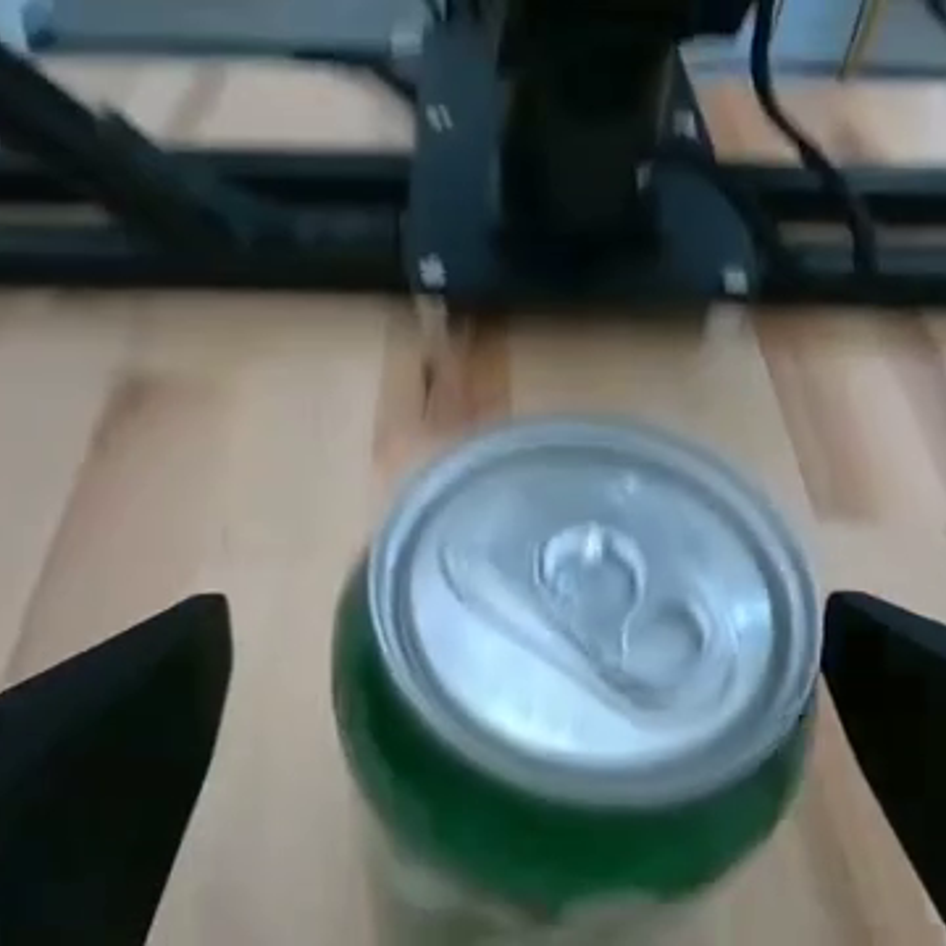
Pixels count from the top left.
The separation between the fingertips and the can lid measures 1 centimeter.
